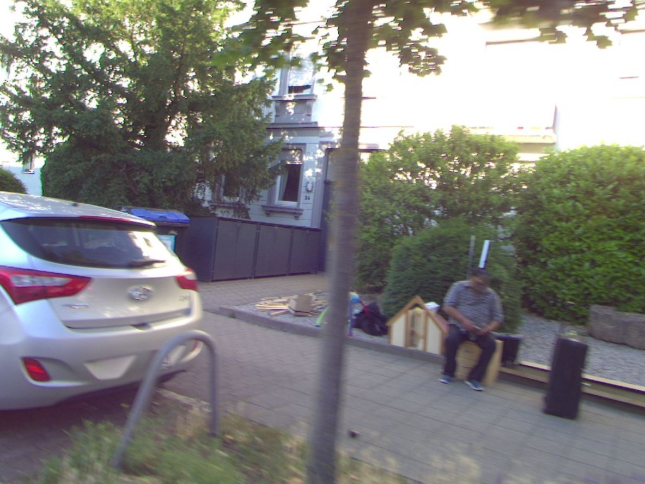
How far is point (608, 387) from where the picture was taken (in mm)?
5784

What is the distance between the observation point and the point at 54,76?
11.5 metres

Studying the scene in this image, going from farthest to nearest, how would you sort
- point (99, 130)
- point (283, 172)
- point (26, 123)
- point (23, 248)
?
point (283, 172) > point (26, 123) > point (99, 130) > point (23, 248)

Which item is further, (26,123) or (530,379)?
(26,123)

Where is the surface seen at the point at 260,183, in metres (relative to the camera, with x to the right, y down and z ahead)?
(-1.60, -1.44, 13.87)

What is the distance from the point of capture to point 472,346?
19.5 feet

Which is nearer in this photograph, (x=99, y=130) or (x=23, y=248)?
(x=23, y=248)

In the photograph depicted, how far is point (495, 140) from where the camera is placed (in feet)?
32.8

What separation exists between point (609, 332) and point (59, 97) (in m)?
11.2

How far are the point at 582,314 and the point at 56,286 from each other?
340 inches

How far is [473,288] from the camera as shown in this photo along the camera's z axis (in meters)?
6.03

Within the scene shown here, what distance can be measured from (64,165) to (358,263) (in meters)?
10.7

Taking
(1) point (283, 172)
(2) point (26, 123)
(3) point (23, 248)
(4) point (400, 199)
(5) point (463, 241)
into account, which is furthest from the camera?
(1) point (283, 172)

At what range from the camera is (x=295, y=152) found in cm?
1699

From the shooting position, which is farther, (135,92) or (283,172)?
(283,172)

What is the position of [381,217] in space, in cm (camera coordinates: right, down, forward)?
(102, -41, 948)

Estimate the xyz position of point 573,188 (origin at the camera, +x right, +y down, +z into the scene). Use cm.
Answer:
(446, -91, 960)

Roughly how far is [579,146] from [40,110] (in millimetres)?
11136

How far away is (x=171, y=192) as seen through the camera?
12.4m

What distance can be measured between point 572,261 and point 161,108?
10314 mm

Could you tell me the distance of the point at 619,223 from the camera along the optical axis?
9.06 metres

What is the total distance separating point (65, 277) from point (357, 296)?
1.95 metres

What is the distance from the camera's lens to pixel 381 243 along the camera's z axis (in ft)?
30.6
